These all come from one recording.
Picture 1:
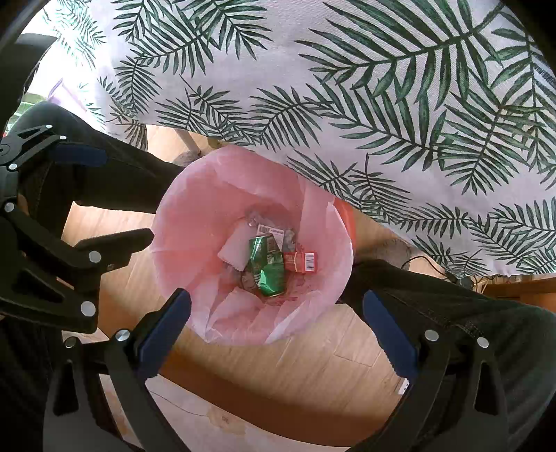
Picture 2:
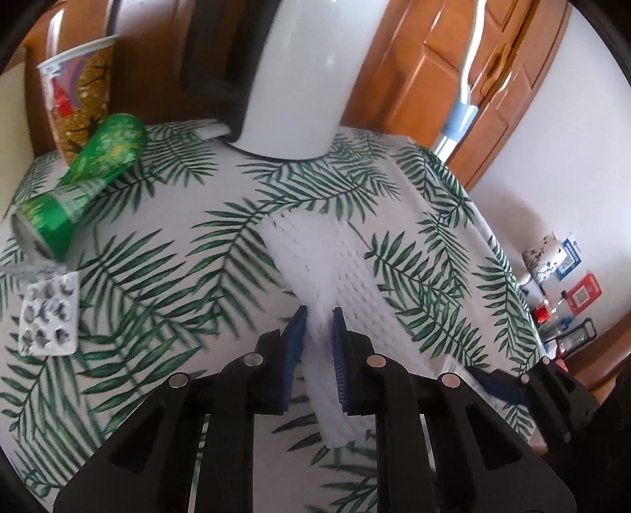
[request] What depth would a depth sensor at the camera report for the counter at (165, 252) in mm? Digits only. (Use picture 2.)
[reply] 133
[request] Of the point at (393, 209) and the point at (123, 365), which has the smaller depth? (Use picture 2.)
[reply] point at (123, 365)
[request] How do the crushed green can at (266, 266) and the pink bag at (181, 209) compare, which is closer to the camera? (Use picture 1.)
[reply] pink bag
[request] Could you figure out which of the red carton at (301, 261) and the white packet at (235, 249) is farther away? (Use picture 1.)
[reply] white packet
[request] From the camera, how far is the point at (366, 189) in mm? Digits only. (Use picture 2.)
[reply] 245
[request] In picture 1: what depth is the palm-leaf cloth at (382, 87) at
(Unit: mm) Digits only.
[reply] 96
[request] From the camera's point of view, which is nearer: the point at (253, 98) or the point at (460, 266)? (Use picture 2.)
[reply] point at (253, 98)
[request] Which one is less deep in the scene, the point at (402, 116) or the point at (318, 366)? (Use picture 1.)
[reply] point at (402, 116)
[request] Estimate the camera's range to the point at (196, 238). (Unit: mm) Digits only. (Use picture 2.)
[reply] 147
